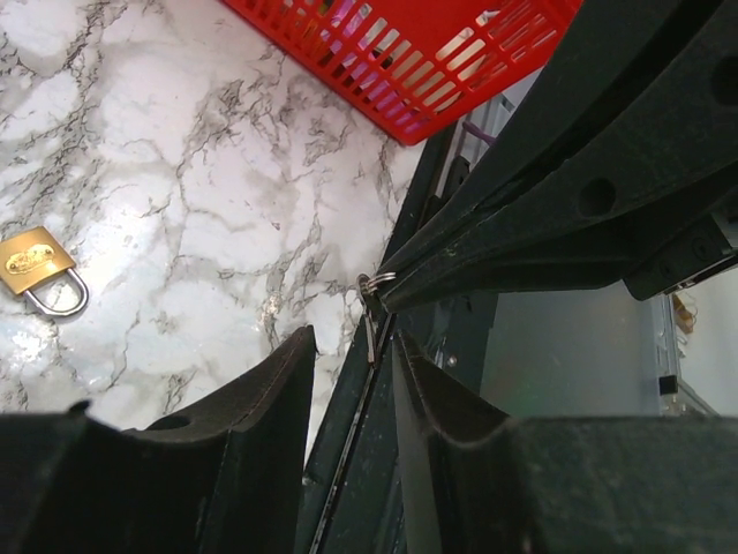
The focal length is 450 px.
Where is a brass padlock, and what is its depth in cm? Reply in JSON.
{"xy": [31, 259], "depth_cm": 27.0}
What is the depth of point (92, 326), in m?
0.29
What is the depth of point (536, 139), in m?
0.11
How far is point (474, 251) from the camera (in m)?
0.13
